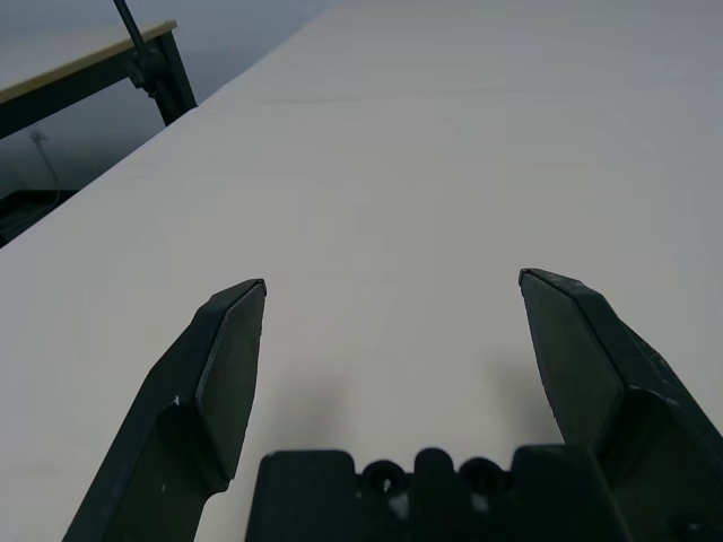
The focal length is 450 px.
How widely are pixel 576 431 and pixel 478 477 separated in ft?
0.128

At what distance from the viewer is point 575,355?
0.092 m

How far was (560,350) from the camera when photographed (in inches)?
3.91

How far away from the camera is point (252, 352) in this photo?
0.113 m

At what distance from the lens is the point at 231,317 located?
0.099 m

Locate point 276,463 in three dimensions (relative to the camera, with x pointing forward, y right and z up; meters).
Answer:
(0.064, -0.012, -0.027)

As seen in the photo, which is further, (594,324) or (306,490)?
(594,324)

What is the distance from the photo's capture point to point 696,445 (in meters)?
0.064

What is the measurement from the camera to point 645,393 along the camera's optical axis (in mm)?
72

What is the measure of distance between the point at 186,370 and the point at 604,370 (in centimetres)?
7.6

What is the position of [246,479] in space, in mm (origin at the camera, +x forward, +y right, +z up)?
(138, -36, -64)

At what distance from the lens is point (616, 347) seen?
0.269 ft

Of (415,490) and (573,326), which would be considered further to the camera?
(573,326)

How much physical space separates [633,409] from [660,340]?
0.114 m

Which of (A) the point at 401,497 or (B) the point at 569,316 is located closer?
(A) the point at 401,497

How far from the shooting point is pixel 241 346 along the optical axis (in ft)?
0.341

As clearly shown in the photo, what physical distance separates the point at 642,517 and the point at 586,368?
0.085ft

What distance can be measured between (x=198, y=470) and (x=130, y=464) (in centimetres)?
2.0

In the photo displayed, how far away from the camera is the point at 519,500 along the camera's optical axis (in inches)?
2.18

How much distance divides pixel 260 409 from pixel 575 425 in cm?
10.5

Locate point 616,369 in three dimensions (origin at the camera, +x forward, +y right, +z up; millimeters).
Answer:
(77, 44, -17)
